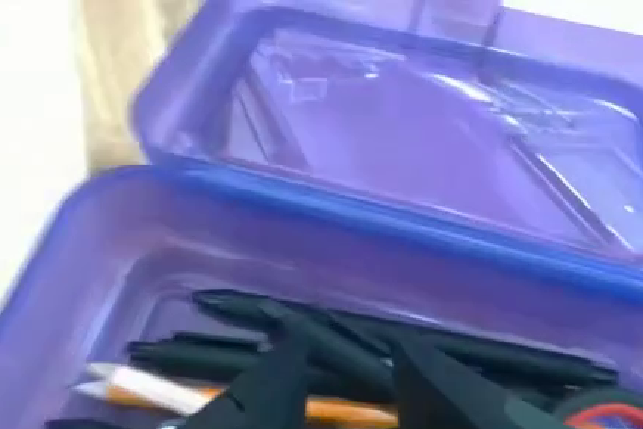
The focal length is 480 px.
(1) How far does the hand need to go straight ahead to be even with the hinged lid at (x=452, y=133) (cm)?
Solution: 12.8
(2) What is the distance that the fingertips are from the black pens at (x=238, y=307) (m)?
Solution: 0.069
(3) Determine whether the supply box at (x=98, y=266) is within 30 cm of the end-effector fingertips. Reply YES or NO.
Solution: YES.
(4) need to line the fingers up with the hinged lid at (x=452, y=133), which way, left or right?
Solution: right
